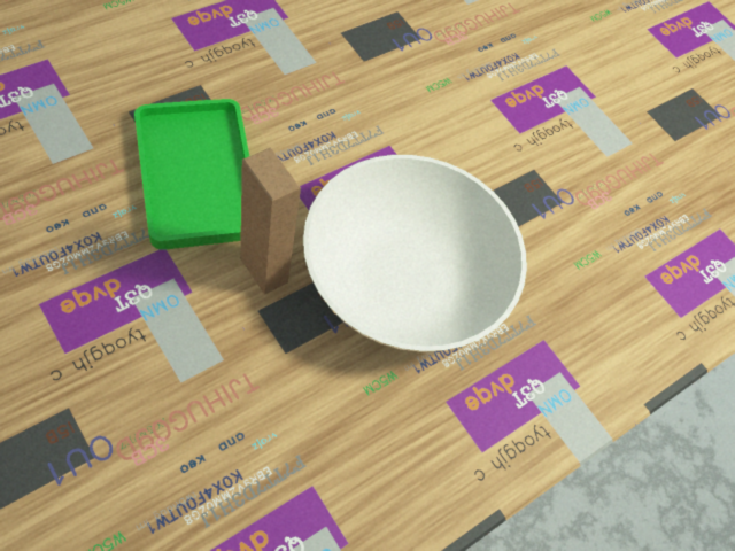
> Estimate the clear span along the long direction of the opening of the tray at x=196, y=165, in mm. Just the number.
106
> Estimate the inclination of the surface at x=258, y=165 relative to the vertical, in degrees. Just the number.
90
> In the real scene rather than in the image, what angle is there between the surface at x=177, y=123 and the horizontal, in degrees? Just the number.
0
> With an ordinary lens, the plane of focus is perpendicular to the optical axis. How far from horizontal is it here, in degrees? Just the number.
30
